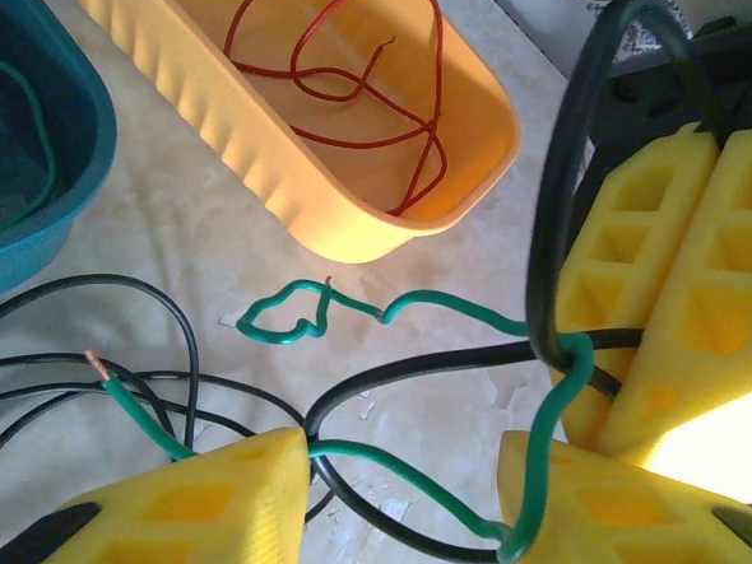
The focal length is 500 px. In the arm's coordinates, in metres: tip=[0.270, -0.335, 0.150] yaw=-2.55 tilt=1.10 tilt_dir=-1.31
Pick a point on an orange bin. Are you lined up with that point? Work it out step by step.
Orange bin: pixel (333, 195)
Where the gripper would land if lowered vertically: (212, 513)
Error right in the image ≈ 0.008 m
Error up in the image ≈ 0.114 m
Image right, in the arm's axes = (cos(yaw), sin(yaw)) = (cos(-2.55), sin(-2.55)) = (-0.830, -0.558)
Image up, in the arm's axes = (-sin(yaw), cos(yaw)) = (0.558, -0.830)
Move = error right × image right + error up × image up = 0.008 × (-0.830, -0.558) + 0.114 × (0.558, -0.830) = (0.057, -0.099) m
Target = tip + move = (0.270, -0.335) + (0.057, -0.099) = (0.327, -0.434) m
Length of the move = √(0.057² + (-0.099)²) = 0.114 m
Lined up (within 0.02 m)? 0.114 ≥ 0.02, so no
